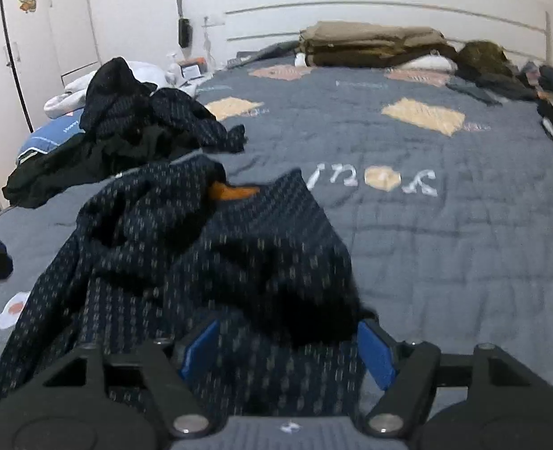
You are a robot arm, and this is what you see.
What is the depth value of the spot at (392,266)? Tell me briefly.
Looks like 335 millimeters.
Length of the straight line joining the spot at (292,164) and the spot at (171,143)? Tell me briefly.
My estimate is 259 millimeters.
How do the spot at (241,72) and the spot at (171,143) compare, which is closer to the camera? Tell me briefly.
The spot at (171,143) is closest.
